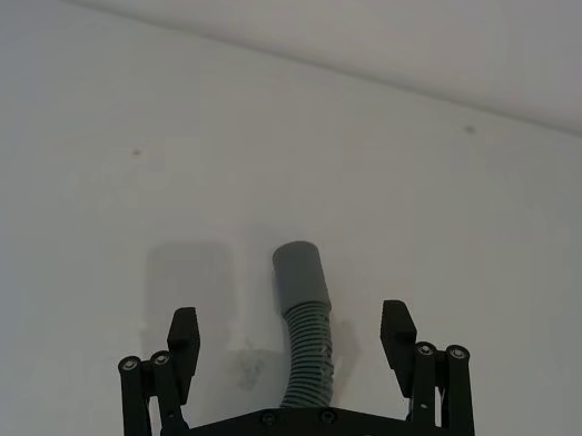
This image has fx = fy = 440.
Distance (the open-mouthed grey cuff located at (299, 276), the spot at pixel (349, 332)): 5.4 centimeters
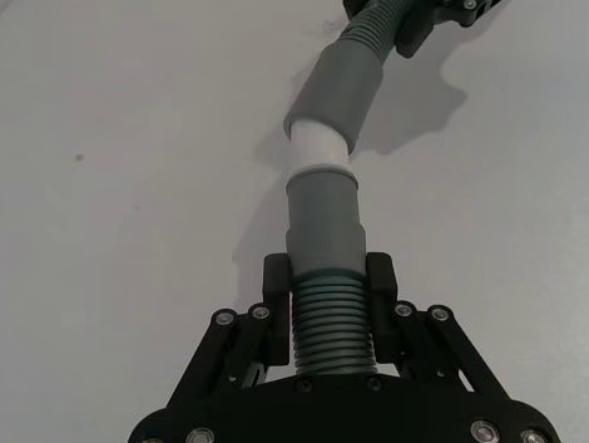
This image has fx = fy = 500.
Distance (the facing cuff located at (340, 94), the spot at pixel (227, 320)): 9.2 centimeters
